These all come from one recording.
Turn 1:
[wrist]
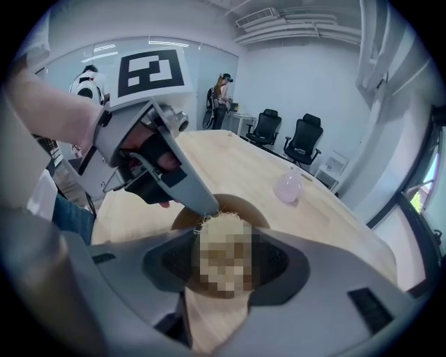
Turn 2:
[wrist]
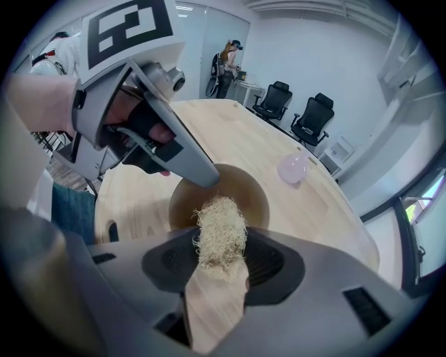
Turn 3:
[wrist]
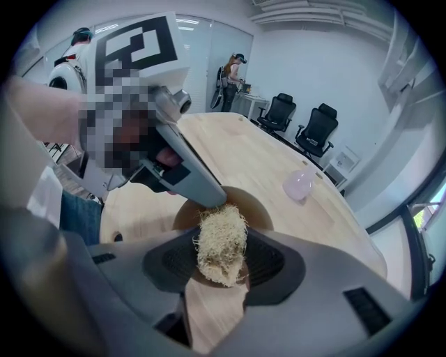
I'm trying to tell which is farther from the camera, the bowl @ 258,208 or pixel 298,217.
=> Pixel 298,217.
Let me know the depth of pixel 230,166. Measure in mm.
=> Roughly 314 mm.
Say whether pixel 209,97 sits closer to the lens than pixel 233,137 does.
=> Nope.
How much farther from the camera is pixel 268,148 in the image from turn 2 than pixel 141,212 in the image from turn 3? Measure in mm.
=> 174 mm.
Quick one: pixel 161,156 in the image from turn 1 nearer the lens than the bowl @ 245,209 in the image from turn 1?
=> Yep.
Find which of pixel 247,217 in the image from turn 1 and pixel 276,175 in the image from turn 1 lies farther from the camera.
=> Pixel 276,175 in the image from turn 1.
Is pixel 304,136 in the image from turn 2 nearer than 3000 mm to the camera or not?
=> Yep.
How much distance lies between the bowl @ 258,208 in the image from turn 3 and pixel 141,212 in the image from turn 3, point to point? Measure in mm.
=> Roughly 230 mm.
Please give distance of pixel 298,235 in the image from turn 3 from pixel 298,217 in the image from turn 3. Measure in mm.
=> Roughly 48 mm.
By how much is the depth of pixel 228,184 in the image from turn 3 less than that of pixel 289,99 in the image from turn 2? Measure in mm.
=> 1325 mm.
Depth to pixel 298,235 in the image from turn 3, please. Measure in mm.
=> Roughly 187 mm.
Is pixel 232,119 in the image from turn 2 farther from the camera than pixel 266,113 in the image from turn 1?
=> Nope.
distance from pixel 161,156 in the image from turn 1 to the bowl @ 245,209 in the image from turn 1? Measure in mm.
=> Roughly 107 mm.
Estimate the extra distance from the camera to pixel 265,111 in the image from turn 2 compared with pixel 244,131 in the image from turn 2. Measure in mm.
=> Roughly 1228 mm.
